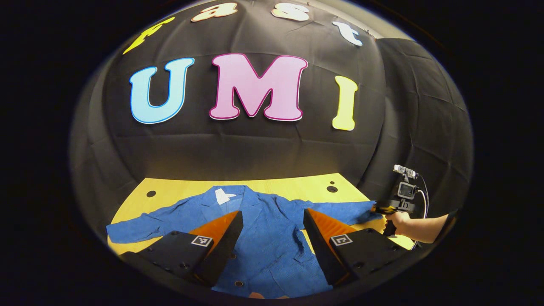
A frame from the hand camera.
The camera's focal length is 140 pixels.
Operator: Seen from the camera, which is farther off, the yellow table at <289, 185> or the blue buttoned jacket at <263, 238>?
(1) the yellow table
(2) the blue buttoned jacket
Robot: 1
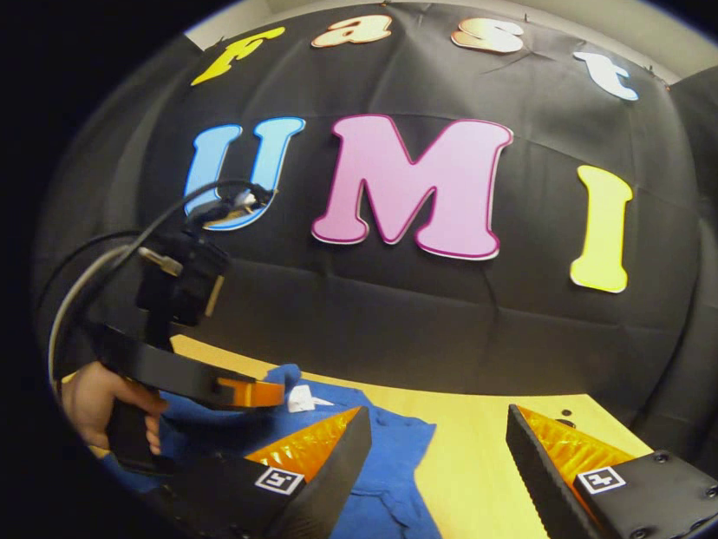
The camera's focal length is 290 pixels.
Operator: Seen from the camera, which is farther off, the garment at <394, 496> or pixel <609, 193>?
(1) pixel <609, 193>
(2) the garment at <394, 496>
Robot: 1
